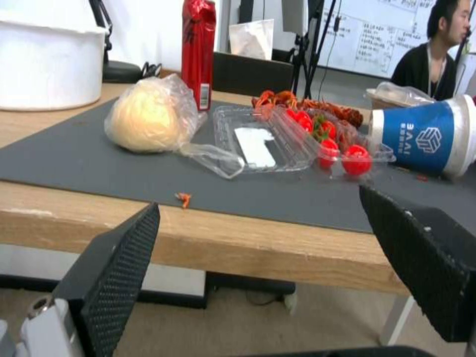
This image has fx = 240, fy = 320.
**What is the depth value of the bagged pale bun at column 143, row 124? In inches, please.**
Around 10.2 inches.

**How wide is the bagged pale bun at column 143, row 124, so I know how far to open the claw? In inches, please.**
3.0 inches wide.

